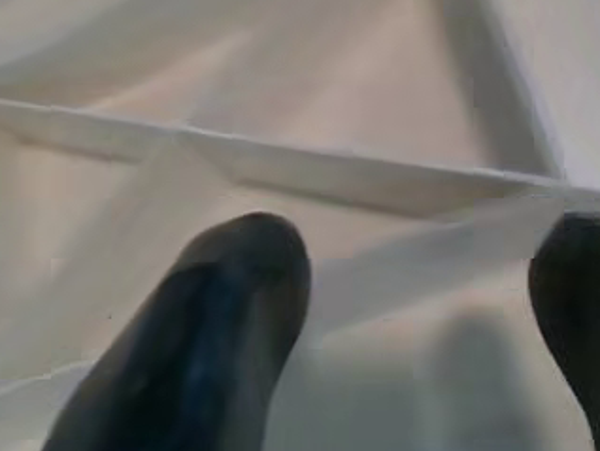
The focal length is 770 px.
Say the depth of point 121,48. A rough figure will do.
21 cm
Say the depth of point 387,319. A rough figure will do.
14 cm
Say the depth of point 6,446. A rough figure will do.
18 cm
